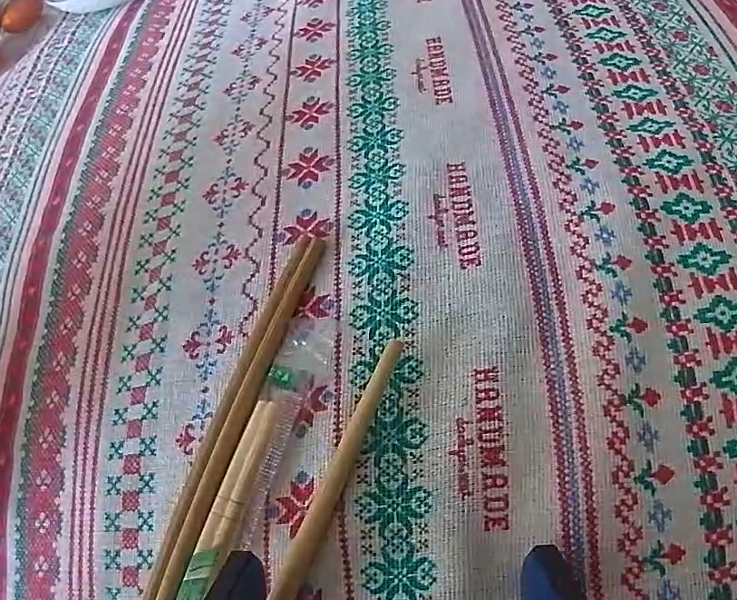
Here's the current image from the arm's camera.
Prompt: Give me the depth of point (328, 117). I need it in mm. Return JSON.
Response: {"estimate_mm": 197}

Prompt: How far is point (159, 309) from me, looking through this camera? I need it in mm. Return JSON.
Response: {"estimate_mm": 176}

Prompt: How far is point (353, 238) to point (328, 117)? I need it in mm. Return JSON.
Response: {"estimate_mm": 58}

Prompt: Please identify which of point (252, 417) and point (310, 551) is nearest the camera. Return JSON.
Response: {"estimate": "point (310, 551)"}

